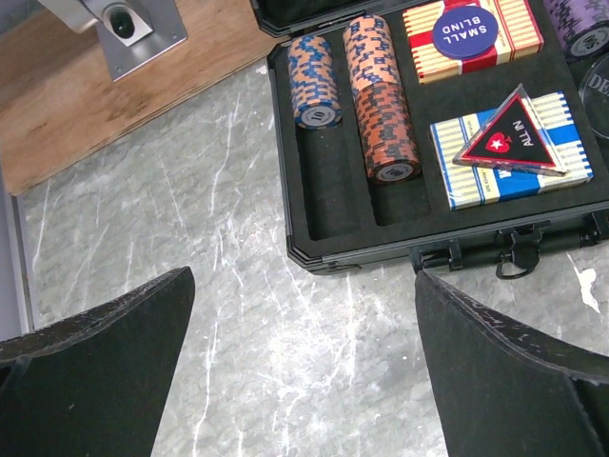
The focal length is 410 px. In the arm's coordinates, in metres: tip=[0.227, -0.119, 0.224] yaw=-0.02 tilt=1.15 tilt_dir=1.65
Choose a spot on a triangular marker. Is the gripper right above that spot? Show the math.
Triangular marker: pixel (509, 145)
Where the gripper would land: (369, 312)
Gap right in the image ≈ 0.105 m
Gap up in the image ≈ 0.104 m
Image right, in the arm's axes = (cos(yaw), sin(yaw)) = (cos(-0.02), sin(-0.02)) = (1.000, -0.020)
Image up, in the arm's axes = (-sin(yaw), cos(yaw)) = (0.020, 1.000)
Move = gap right × image right + gap up × image up = 0.105 × (1.000, -0.020) + 0.104 × (0.020, 1.000) = (0.107, 0.102) m
Goal = tip + move = (0.227, -0.119) + (0.107, 0.102) = (0.334, -0.017) m
Length of the move = √(0.107² + 0.102²) = 0.148 m
Lined up (within 0.02 m)? 0.148 ≥ 0.02, so no
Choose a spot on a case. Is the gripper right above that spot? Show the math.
Case: pixel (361, 223)
Where the gripper would land: (369, 312)
Gap right in the image ≈ 0.003 m
Gap up in the image ≈ 0.061 m
Image right, in the arm's axes = (cos(yaw), sin(yaw)) = (cos(-0.02), sin(-0.02)) = (1.000, -0.020)
Image up, in the arm's axes = (-sin(yaw), cos(yaw)) = (0.020, 1.000)
Move = gap right × image right + gap up × image up = 0.003 × (1.000, -0.020) + 0.061 × (0.020, 1.000) = (0.004, 0.061) m
Goal = tip + move = (0.227, -0.119) + (0.004, 0.061) = (0.231, -0.058) m
Length of the move = √(0.004² + 0.061²) = 0.061 m
Lined up (within 0.02 m)? 0.061 ≥ 0.02, so no
